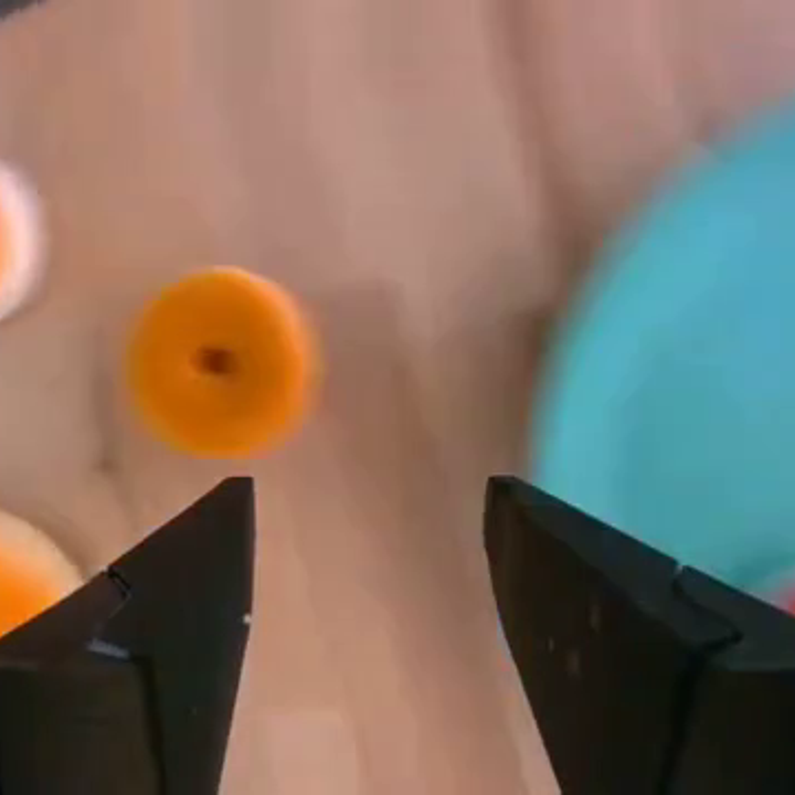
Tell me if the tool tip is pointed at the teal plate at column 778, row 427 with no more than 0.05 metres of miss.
no
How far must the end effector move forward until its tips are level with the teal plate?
0.071 metres
